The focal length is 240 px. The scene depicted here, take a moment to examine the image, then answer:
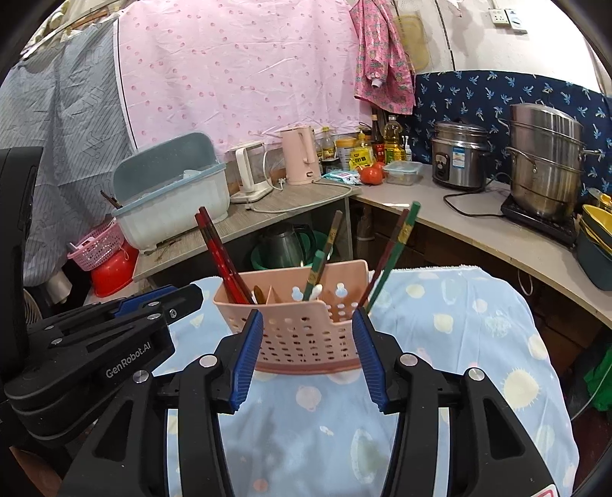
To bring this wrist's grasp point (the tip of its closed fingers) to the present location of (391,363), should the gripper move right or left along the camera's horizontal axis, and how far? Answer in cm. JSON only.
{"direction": "right", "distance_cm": 3.0}

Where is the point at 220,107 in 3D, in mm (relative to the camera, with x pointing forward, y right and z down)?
(761, -347, -598)

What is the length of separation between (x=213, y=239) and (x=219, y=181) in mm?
470

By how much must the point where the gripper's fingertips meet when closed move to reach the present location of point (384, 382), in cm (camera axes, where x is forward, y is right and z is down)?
(-6.0, 2.5, 0.6)

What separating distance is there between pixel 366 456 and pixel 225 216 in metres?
0.76

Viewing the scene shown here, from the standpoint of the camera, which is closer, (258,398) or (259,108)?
(258,398)

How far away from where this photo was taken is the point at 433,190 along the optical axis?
0.79 meters

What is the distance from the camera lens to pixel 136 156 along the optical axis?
58.8 centimetres

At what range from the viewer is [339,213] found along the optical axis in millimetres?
266

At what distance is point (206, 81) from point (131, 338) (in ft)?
3.29

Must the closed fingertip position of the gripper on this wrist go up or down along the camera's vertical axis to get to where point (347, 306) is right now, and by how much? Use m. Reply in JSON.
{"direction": "down", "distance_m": 0.031}

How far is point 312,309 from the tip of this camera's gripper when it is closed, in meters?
0.12

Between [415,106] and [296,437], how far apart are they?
1390 millimetres

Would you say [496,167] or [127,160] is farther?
[496,167]

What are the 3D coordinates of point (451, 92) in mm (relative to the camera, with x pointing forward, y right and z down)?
(743, 666, -761)

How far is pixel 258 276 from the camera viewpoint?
30.9 centimetres

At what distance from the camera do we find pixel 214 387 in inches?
2.53

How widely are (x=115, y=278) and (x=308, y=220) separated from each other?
0.82 m

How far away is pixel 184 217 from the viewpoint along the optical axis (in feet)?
2.16

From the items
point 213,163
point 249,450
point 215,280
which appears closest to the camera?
point 249,450

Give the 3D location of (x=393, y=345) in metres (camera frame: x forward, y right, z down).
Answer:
(0.087, 0.034, 0.035)

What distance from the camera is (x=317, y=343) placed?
0.28 m

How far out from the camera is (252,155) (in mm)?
814

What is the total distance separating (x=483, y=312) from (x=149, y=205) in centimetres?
83.7

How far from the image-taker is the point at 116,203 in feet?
1.78

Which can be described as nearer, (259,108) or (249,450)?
(249,450)

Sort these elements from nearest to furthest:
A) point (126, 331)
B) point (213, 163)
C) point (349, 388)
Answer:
point (126, 331) → point (349, 388) → point (213, 163)
